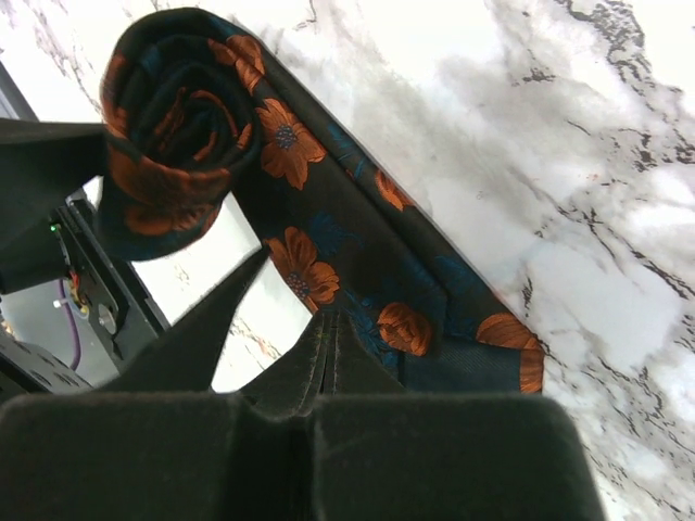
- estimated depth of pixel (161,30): 15.5 cm.
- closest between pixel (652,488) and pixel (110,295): Pixel (652,488).
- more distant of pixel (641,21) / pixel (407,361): Pixel (407,361).
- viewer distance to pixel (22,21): 32.0 cm.
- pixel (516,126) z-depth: 12.2 cm.
